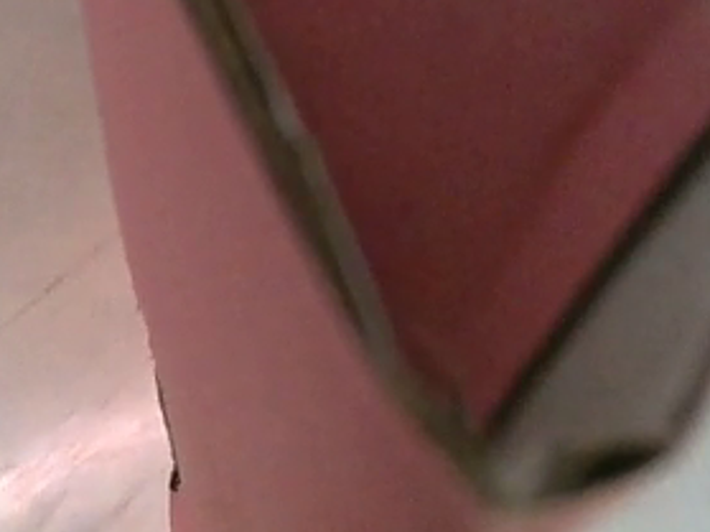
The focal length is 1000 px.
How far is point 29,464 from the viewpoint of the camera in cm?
20.1

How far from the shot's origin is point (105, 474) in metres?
0.212

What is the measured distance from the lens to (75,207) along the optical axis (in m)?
0.194

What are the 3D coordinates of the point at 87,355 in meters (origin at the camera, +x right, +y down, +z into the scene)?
(-0.055, 0.018, 0.203)

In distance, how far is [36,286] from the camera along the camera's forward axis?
19.3cm

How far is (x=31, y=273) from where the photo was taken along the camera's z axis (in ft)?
0.629

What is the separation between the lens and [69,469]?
0.678 ft

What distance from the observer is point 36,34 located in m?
0.182

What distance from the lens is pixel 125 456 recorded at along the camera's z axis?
0.703ft

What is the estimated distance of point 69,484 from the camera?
208mm
